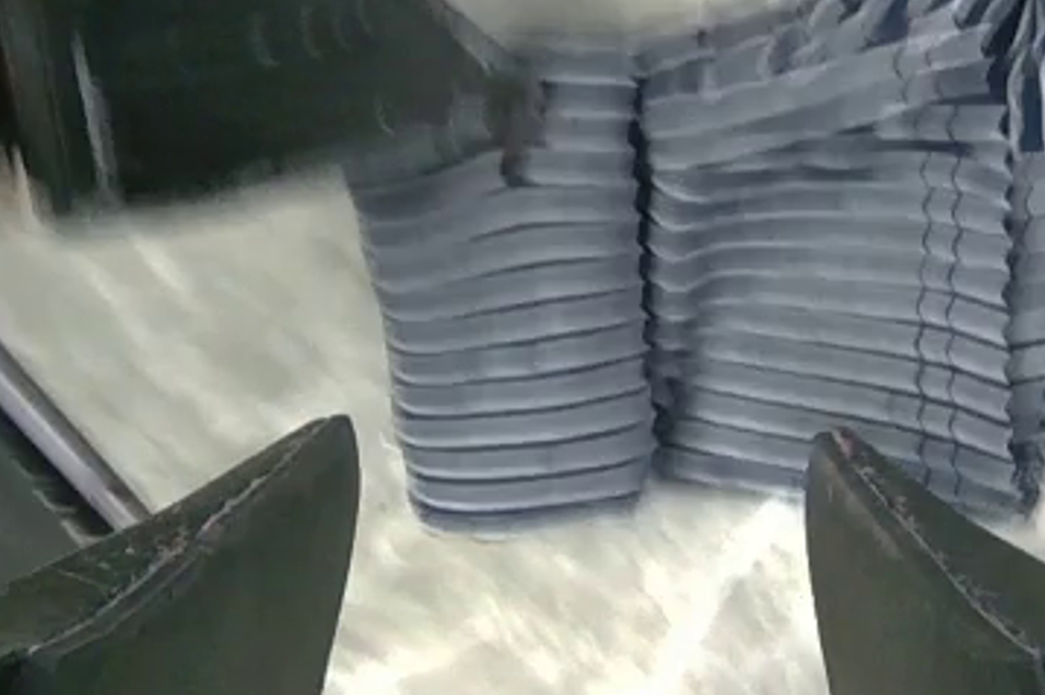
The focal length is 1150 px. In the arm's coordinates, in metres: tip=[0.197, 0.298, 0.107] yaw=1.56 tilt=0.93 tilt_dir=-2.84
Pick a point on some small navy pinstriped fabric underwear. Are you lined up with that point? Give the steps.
Small navy pinstriped fabric underwear: pixel (789, 226)
Where the gripper would land if lowered vertically: (767, 399)
Error right in the picture ≈ 0.007 m
Error up in the picture ≈ 0.035 m
Picture right, in the arm's axes = (cos(yaw), sin(yaw)) = (cos(1.56), sin(1.56)) = (0.011, 1.000)
Picture up, in the arm's axes = (-sin(yaw), cos(yaw)) = (-1.000, 0.011)
Move = error right * picture right + error up * picture up = 0.007 * (0.011, 1.000) + 0.035 * (-1.000, 0.011) = (-0.035, 0.007) m
New position = tip + move = (0.197, 0.298) + (-0.035, 0.007) = (0.162, 0.305) m
Distance to move = sqrt((-0.035)^2 + 0.007^2) = 0.036 m
Lined up (within 0.02 m)? 0.036 >= 0.02, so no
